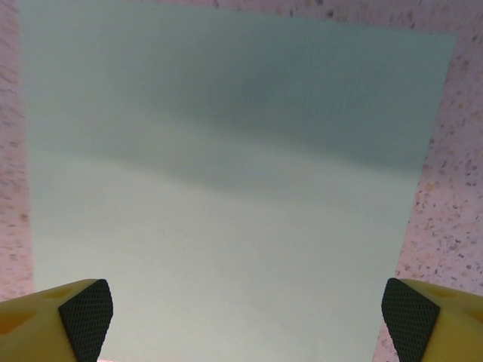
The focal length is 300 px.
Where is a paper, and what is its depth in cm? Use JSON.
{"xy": [227, 173], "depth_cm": 14.1}
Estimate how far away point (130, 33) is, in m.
0.128
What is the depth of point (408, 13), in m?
0.122
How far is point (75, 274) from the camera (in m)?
0.157
